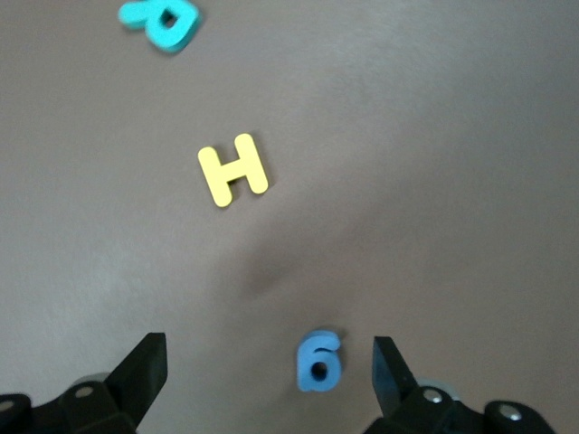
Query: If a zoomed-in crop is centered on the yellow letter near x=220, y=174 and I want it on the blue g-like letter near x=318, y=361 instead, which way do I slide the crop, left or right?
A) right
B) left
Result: A)
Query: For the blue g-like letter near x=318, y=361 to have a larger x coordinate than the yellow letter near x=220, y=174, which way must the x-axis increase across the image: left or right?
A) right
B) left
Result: A)
